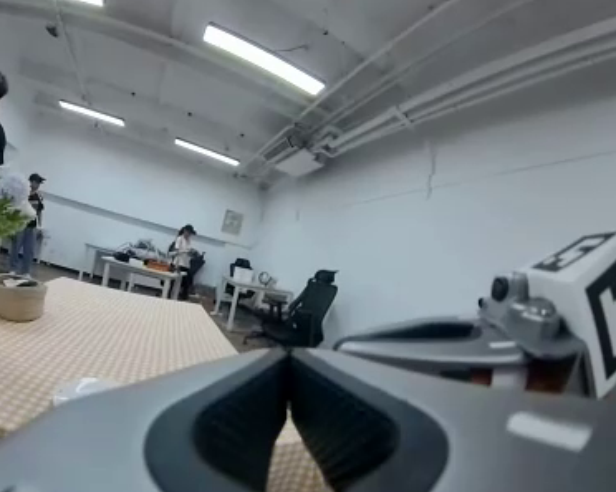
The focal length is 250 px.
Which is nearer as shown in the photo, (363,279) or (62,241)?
(363,279)

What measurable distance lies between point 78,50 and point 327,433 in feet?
16.03

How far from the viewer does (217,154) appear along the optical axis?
4.03 metres

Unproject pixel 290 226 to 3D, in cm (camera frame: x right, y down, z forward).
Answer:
(-32.3, -37.3, 467.2)

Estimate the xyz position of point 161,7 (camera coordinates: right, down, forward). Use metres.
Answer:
(-1.605, -2.707, 1.809)

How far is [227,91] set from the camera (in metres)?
3.23

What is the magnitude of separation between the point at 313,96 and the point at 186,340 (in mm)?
3378

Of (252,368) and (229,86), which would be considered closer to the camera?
(252,368)

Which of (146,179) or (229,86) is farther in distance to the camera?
(146,179)

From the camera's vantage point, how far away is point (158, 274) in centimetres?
243.1

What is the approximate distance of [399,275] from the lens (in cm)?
258.1

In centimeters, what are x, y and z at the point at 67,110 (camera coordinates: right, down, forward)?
(-479.2, -267.5, 323.2)

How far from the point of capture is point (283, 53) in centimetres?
250.0

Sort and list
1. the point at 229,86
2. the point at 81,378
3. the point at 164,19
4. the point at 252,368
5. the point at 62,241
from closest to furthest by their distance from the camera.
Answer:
the point at 252,368 < the point at 81,378 < the point at 164,19 < the point at 229,86 < the point at 62,241

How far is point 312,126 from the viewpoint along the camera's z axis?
3.68 meters

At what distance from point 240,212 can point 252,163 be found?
1280mm

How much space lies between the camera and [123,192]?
432.0 centimetres

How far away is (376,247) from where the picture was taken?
292.6cm

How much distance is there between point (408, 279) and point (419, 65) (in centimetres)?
222.7

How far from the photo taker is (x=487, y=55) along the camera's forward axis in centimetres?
183.7

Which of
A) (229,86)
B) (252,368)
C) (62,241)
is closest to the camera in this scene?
(252,368)

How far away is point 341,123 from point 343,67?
37.62 inches

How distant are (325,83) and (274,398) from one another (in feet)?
8.48
